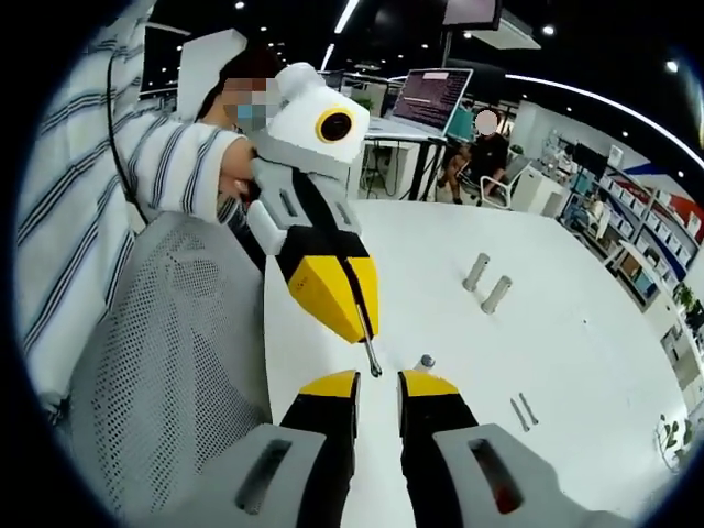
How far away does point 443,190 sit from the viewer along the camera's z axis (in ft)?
7.319

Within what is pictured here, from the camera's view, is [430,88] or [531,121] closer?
[430,88]

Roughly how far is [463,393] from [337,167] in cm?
26.2

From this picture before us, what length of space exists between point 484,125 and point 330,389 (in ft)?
7.737

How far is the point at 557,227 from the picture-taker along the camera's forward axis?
2.512 ft

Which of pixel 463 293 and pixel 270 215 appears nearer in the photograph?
pixel 270 215

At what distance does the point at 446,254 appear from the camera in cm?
42.9

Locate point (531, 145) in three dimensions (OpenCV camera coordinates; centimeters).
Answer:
(393.0, -294.3, 393.4)

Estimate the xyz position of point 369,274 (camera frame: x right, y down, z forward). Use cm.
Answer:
(0.1, 0.3, 13.6)

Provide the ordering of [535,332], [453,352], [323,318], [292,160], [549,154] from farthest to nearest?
1. [549,154]
2. [535,332]
3. [453,352]
4. [292,160]
5. [323,318]

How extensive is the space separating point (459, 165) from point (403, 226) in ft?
6.473

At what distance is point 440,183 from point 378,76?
3.822 metres

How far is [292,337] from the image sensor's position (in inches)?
9.96

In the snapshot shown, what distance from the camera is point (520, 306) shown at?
0.346m

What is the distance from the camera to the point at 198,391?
152 mm

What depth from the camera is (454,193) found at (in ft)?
7.000

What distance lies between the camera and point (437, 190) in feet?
7.538

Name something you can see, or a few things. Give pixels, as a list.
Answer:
- cotter pin (371,350)
